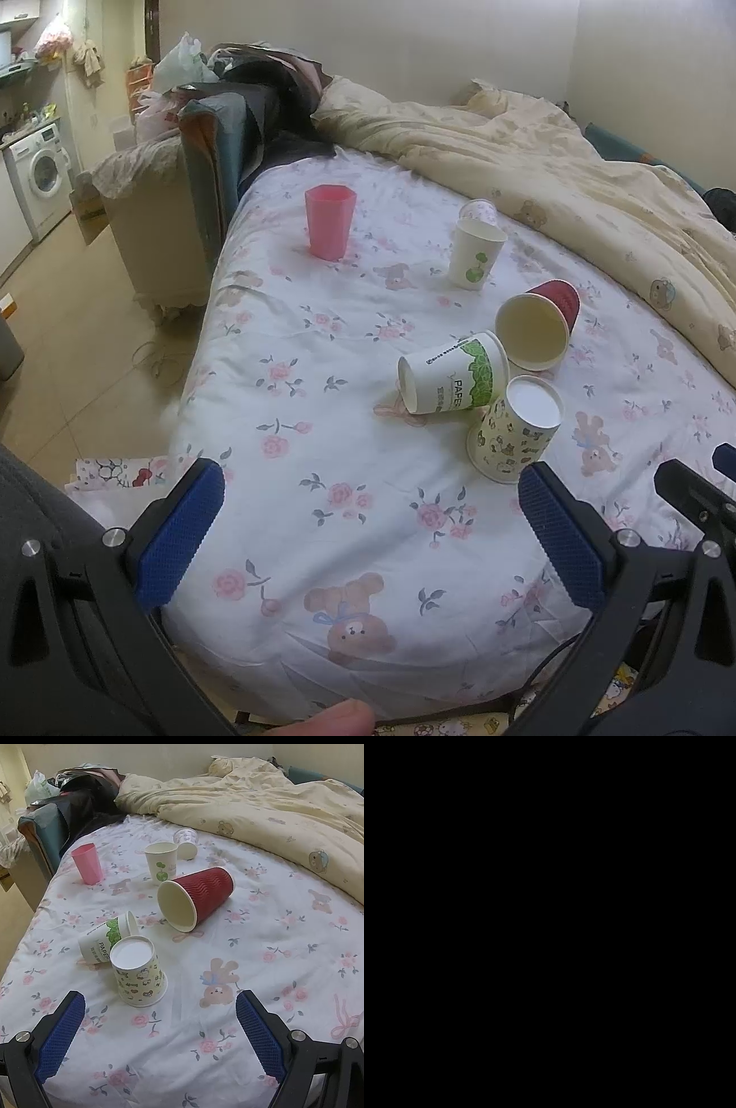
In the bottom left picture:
Hey, how wide's the cartoon-printed paper cup at <140, 974>? Measure in inches. About 2.1 inches.
Determine the length of the cartoon-printed paper cup at <140, 974>. Measure in inches. About 3.5 inches.
